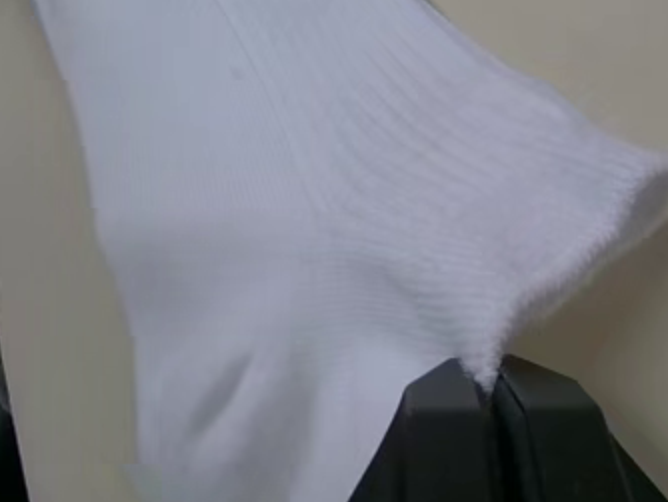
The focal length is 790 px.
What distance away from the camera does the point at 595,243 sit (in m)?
0.104

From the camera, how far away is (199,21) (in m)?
0.191

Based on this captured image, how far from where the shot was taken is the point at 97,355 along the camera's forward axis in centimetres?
17.5

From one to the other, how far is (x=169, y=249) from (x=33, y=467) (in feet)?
0.189

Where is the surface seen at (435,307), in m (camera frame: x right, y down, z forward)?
(0.014, 0.008, 0.104)

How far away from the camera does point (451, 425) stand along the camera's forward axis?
71 mm

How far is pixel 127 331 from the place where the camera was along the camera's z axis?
6.80 inches

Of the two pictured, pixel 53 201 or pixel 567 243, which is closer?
pixel 567 243

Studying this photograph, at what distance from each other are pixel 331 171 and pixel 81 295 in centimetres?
7.6

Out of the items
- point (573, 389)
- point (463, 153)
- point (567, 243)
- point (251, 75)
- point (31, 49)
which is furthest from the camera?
point (31, 49)

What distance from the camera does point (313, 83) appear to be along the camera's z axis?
6.27 inches

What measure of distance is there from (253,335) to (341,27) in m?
0.070

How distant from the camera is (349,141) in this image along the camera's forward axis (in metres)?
0.144

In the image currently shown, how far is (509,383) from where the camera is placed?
8.2 centimetres

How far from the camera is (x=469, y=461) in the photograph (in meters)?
0.067

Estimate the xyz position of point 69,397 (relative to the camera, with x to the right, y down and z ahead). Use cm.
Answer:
(-5.7, 3.2, 17.4)

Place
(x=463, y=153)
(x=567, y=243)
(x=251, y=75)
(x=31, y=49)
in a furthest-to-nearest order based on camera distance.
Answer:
(x=31, y=49) > (x=251, y=75) > (x=463, y=153) > (x=567, y=243)

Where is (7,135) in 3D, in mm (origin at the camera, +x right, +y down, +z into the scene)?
(-89, -31, 225)

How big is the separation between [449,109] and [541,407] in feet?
0.244

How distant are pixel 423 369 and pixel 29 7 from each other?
0.197 meters

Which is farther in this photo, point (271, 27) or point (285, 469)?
point (271, 27)

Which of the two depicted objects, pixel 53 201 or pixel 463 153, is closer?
pixel 463 153
